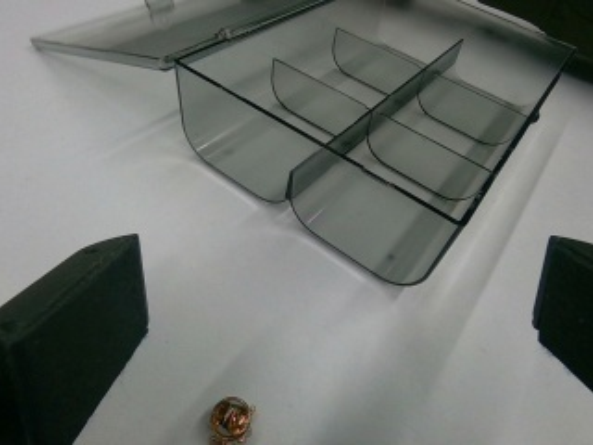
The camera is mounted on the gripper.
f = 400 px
Is the spot at <428, 54> at less than 50 centimetres from the camera? Answer yes or no.
yes
Give the depth of the spot at <315, 390> relative to the camera. Roughly is fine.
approximately 13 centimetres
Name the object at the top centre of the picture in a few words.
A clear grey plastic divided box.
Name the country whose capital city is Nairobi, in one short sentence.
Nairobi is the capital of Kenya.
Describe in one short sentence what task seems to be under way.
The gripper seems to be about to pick up a small object, perhaps to put it in the container.
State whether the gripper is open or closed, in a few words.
It is open.
